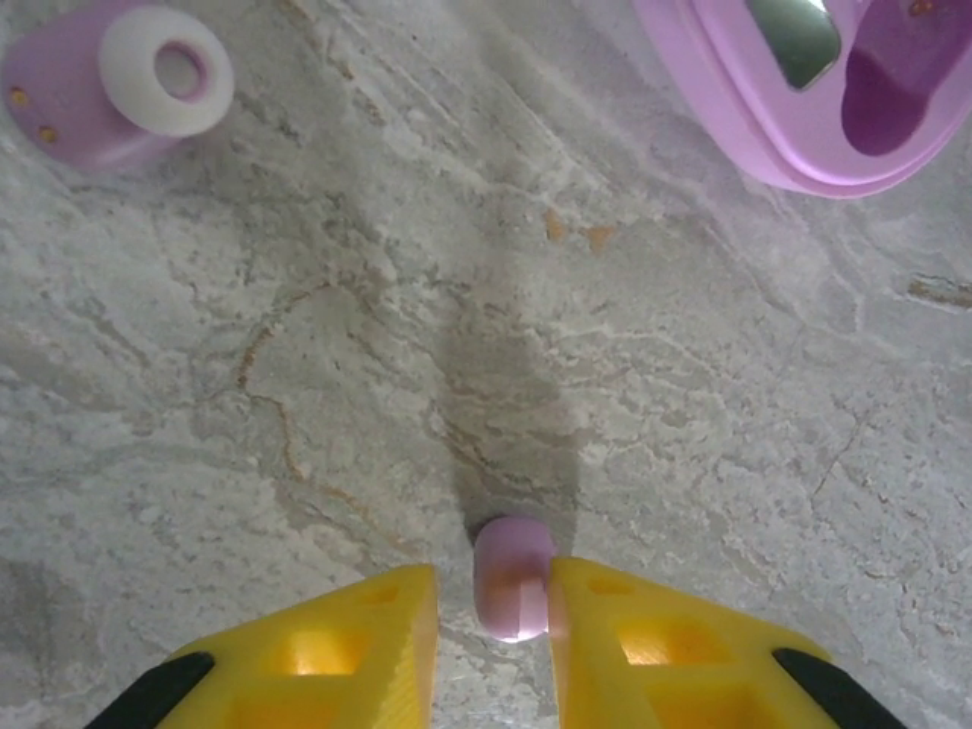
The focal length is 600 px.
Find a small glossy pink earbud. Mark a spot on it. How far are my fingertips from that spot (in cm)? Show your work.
Where the fingertips would meet: at (494, 589), depth ≈ 9.3 cm
Small glossy pink earbud: at (512, 567), depth ≈ 9.8 cm
Ahead = object depth - fingertip depth = 9.8 - 9.3 = 0.5 cm
Right of the fingertips ≈ 0.3 cm
Down from the fingertips ≈ -0.2 cm
Straight-line distance = √(ahead² + right² + down²) = √(0.5² + 0.3² + (-0.2)²) = 0.6 cm
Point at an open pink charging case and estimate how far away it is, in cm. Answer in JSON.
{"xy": [805, 91], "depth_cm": 7.4}
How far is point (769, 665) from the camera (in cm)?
6.0
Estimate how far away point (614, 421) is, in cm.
10.5
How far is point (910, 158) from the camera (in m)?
0.082
